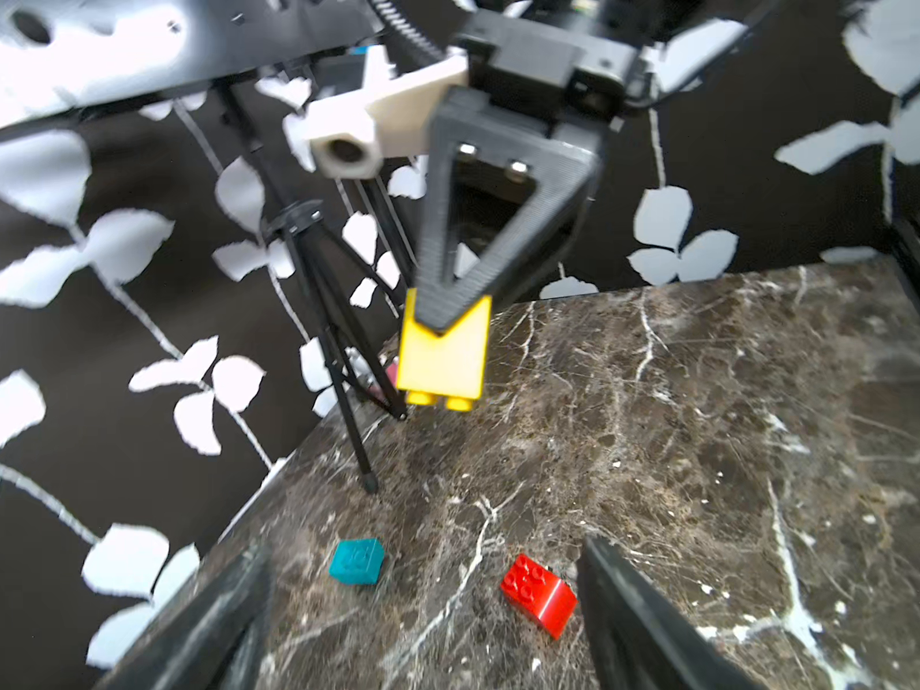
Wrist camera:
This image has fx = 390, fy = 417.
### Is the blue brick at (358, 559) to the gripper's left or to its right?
left

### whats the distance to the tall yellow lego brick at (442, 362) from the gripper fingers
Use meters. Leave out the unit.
0.07

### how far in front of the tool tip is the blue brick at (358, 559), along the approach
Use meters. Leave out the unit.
0.19

